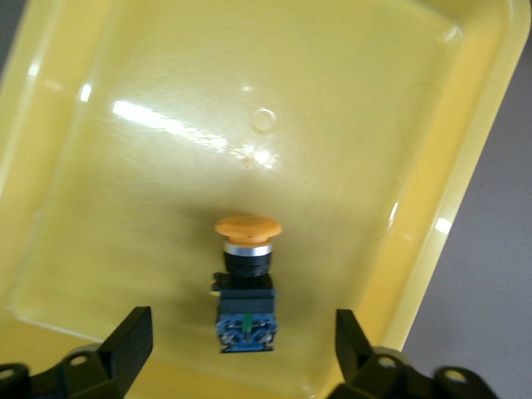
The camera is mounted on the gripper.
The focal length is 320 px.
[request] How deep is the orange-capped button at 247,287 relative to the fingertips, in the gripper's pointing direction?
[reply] 2.8 centimetres
